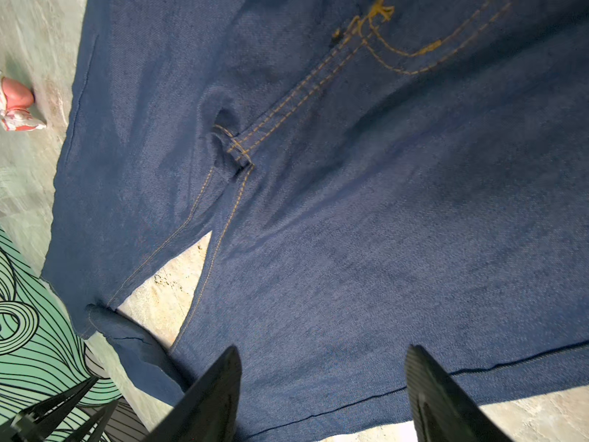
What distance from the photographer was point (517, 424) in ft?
0.493

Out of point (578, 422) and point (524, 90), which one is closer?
point (524, 90)

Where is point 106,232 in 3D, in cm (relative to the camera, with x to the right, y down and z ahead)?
(-25.6, 1.5, 37.4)

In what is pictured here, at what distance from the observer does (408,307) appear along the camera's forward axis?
163 mm

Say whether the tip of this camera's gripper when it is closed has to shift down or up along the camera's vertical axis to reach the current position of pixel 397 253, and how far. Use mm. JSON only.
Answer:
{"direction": "up", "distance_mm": 29}

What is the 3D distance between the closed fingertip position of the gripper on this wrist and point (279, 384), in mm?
221

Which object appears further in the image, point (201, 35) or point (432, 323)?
point (201, 35)

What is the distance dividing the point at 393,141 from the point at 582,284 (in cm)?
11.5

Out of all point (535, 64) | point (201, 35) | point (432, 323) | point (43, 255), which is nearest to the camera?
point (535, 64)

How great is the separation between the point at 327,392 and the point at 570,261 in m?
0.218

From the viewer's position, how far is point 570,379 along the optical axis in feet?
0.407

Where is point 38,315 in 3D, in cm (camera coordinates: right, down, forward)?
(-61.4, 21.5, 68.1)

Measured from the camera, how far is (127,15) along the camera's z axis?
0.214 metres

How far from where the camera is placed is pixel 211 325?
1.025ft

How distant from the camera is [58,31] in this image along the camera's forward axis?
0.275 meters

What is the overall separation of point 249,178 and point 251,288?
113 millimetres

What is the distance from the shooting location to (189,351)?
1.210 ft

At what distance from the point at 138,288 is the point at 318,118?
0.374 metres

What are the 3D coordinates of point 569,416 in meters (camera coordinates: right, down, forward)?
(0.164, 0.110, 0.131)

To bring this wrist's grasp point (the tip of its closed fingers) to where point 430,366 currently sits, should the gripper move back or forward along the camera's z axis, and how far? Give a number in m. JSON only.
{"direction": "back", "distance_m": 0.019}

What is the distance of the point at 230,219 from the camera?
0.220 meters

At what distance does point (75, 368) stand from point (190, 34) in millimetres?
807

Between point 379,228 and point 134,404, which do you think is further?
point 134,404

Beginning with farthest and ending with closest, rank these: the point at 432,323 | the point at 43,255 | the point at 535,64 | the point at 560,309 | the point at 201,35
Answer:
the point at 43,255 → the point at 201,35 → the point at 432,323 → the point at 560,309 → the point at 535,64

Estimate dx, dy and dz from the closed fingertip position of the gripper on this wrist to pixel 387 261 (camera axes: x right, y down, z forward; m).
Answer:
(0.053, -0.024, 0.066)

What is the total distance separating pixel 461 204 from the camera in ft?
0.413

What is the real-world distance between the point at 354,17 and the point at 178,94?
15.6 cm
